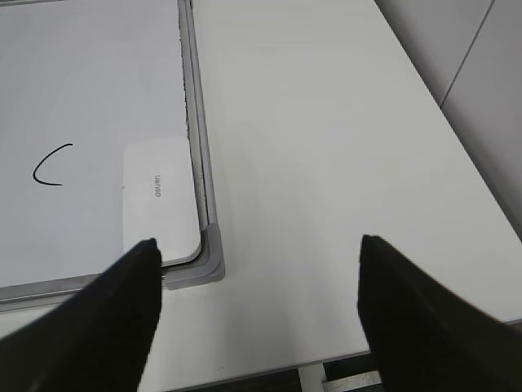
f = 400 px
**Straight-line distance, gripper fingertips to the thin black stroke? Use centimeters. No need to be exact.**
36 cm

